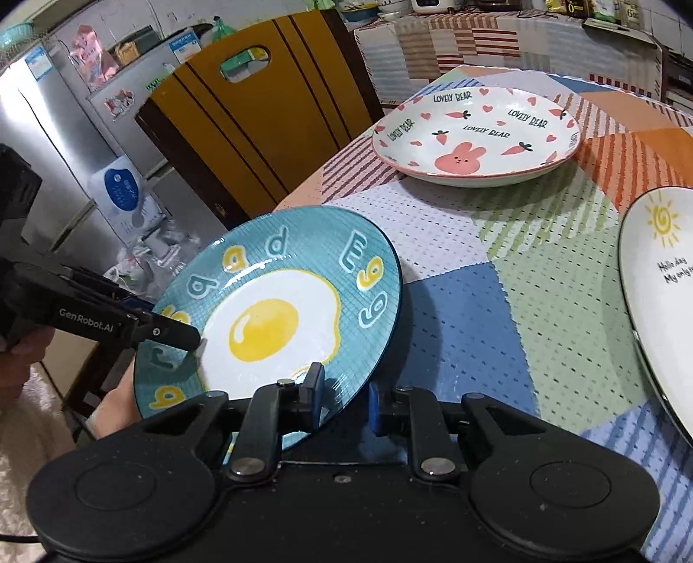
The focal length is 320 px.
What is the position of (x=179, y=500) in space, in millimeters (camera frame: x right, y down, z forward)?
(-28, 35, 43)

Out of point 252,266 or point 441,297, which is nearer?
point 441,297

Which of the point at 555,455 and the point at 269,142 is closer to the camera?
the point at 555,455

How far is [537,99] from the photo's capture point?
0.241 meters

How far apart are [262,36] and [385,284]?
52.8 cm

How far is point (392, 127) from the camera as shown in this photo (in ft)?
0.976

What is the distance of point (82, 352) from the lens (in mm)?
885

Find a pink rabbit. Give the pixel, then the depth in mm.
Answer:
(458, 162), 255 mm

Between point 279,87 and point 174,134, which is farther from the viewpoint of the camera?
point 279,87

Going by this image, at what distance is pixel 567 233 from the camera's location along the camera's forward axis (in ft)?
0.598

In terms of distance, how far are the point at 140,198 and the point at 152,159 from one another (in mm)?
331

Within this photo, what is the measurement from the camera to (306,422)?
9.5cm

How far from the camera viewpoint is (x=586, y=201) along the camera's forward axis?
0.622 ft

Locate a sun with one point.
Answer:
(662,215)

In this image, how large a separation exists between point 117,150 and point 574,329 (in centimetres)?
159.1

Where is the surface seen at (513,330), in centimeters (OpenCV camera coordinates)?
(9.6, 1.6, 16.2)

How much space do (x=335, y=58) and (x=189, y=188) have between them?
81.2 cm

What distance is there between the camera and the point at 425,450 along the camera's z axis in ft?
0.205

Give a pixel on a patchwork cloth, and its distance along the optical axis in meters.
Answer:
(497, 259), 0.193 meters

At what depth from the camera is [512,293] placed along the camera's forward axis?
0.175 m
